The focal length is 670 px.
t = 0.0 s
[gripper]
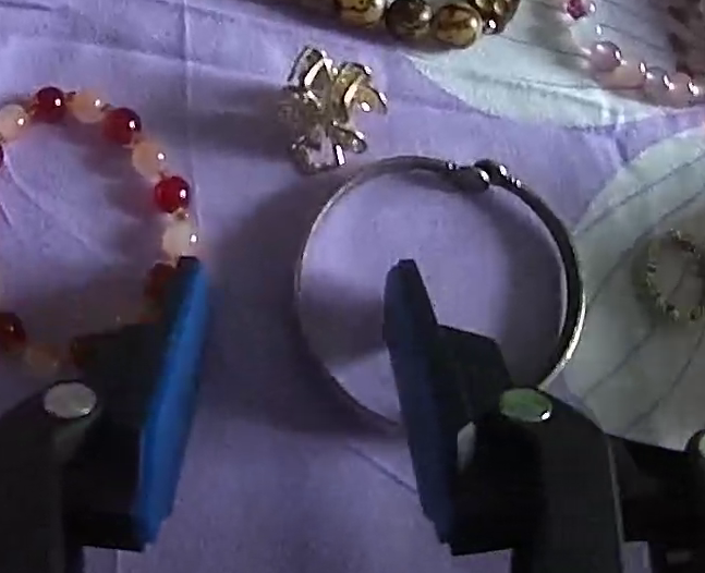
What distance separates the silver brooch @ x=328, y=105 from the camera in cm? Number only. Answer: 13.2
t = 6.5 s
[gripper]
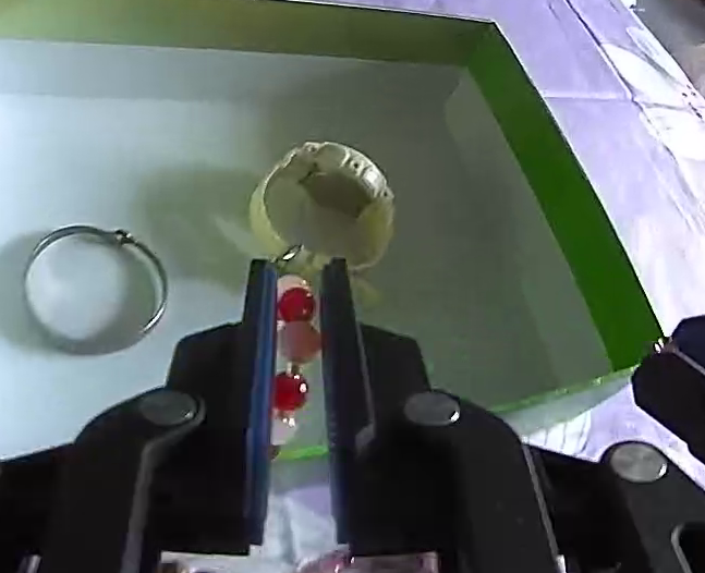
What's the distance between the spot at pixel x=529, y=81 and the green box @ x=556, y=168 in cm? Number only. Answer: 4.9
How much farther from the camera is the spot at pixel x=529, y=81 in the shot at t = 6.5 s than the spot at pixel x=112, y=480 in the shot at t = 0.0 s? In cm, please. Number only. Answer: 24.6
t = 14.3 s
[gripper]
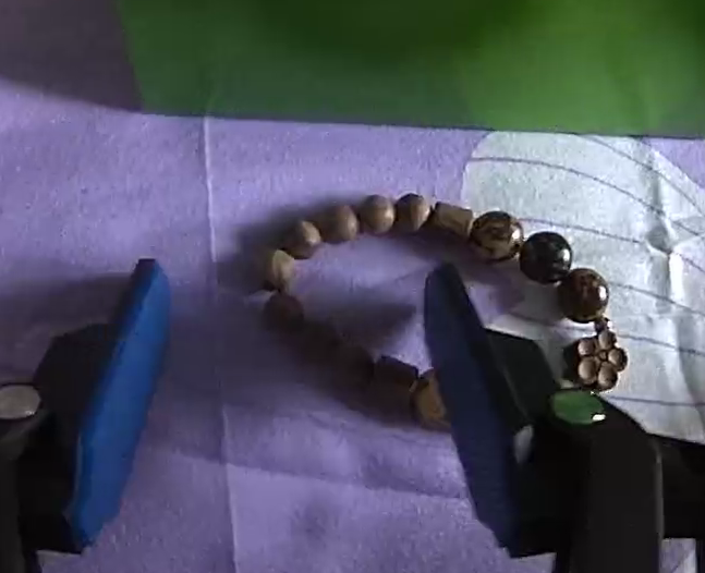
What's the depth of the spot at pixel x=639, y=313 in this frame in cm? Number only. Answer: 14.5
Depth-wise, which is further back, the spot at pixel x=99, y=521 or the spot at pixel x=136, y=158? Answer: spot at pixel x=136, y=158
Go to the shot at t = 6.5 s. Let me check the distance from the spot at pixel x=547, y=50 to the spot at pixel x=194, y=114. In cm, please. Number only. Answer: 30.1
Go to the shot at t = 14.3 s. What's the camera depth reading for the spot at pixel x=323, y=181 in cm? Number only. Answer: 14.0
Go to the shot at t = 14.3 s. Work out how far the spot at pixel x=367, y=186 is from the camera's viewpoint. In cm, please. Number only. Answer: 14.1
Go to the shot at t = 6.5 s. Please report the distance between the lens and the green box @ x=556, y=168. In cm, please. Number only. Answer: 31.2
